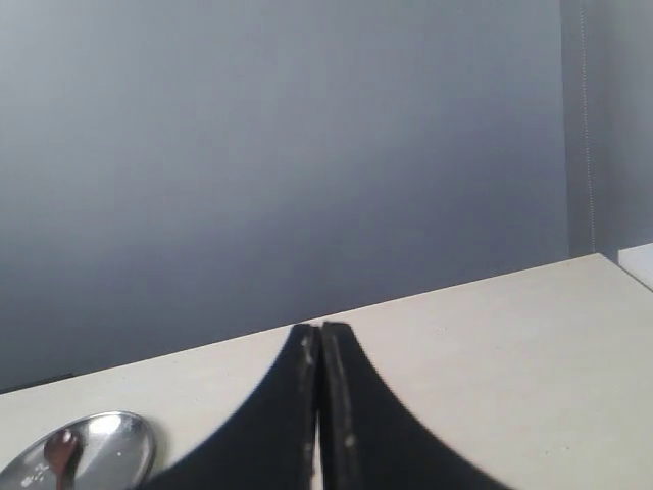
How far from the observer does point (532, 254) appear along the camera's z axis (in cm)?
101.2

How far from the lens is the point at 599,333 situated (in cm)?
59.3

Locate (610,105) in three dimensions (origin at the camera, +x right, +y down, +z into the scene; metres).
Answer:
(0.500, -0.208, 0.890)

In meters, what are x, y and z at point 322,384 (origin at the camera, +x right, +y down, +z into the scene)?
(0.000, 0.029, 0.093)

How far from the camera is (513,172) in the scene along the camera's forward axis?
943mm

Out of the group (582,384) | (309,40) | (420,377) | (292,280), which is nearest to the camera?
(582,384)

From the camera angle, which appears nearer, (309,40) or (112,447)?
(112,447)

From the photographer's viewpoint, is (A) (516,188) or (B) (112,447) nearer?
(B) (112,447)

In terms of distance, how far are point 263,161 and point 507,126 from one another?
0.443m

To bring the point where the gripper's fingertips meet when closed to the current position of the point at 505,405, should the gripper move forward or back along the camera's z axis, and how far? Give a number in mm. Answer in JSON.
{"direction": "forward", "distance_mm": 409}

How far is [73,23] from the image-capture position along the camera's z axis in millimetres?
802

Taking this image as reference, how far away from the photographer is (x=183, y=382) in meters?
0.709

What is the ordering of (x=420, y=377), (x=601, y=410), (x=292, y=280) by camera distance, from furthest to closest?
(x=292, y=280) → (x=420, y=377) → (x=601, y=410)

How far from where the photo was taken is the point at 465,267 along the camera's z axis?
100.7 cm

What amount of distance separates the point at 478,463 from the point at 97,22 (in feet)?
2.657

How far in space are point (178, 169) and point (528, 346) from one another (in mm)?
632

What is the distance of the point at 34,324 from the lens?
97.8 cm

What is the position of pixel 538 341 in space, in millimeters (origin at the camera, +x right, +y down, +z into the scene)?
(255, 140, 606)

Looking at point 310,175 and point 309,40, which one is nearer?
point 309,40

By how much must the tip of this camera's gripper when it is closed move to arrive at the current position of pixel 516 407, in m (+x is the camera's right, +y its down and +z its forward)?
(0.198, 0.157, 0.402)

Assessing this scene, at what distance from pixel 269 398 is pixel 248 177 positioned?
845 mm

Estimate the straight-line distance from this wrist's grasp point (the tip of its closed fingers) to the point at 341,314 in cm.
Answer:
65.4

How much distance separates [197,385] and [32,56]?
1.923 ft

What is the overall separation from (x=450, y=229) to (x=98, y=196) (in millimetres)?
653

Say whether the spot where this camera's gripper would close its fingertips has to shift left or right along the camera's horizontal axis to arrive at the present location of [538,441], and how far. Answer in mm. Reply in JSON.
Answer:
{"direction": "right", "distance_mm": 202}

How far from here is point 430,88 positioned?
0.877 m

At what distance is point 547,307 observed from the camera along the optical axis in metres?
0.660
